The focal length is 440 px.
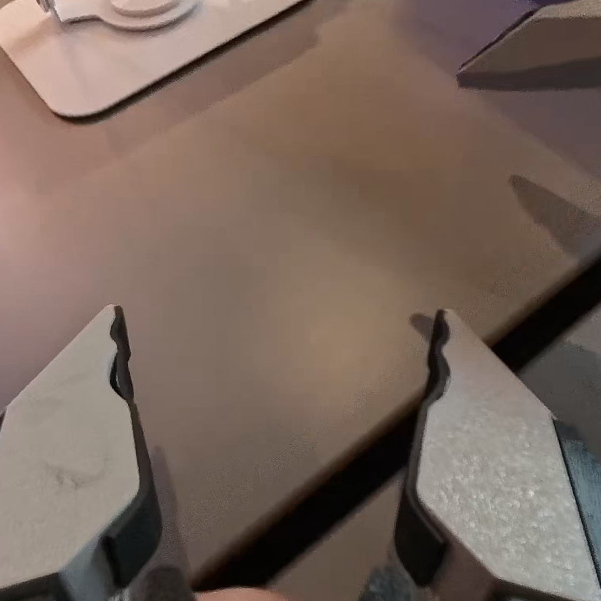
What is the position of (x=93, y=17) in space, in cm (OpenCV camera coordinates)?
(-15.7, -20.9, 34.6)

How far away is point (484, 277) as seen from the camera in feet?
0.735

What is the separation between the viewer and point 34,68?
0.325 m

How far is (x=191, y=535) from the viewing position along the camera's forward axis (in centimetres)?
16.8

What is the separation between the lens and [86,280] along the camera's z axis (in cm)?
23.5

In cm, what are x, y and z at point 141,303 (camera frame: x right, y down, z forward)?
(-8.4, 0.3, 22.6)

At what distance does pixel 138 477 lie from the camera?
0.230 feet

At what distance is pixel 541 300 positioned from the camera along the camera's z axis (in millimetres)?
216

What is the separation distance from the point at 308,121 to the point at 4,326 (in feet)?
0.697

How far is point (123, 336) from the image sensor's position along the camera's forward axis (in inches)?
4.93

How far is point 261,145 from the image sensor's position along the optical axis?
279mm

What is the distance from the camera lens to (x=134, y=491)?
0.068m

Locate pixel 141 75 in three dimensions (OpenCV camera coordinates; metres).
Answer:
(-0.110, -0.152, 0.314)
